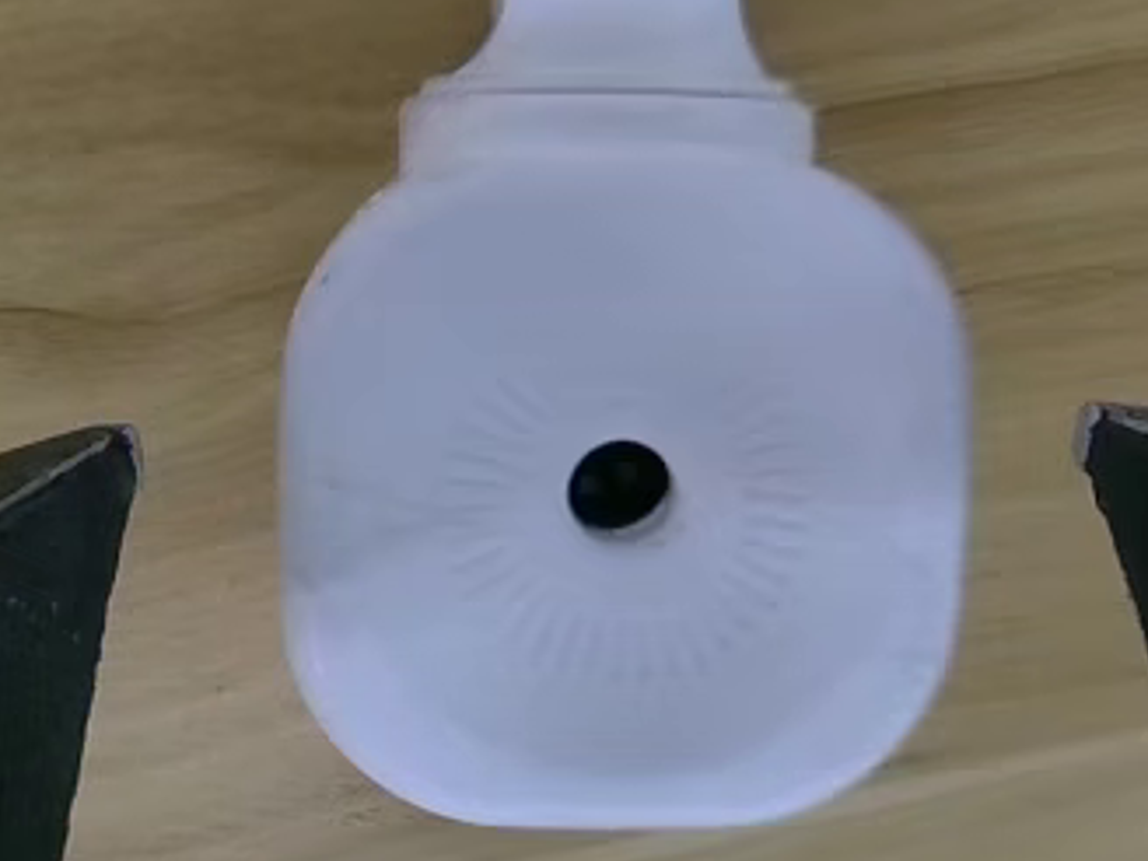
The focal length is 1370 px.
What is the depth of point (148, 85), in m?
0.146
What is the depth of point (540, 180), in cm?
10.3
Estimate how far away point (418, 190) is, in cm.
10.4
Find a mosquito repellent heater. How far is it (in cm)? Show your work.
Location: (624, 446)
Edge pixels: (306, 297), (950, 297)
Size in pixels = 950 - 306 = 644 px
Physical size ~ 5.0 cm
Distance from the camera = focal length * physical size / size in pixels = 1370 * 5.0 / 644 = 10.6 cm
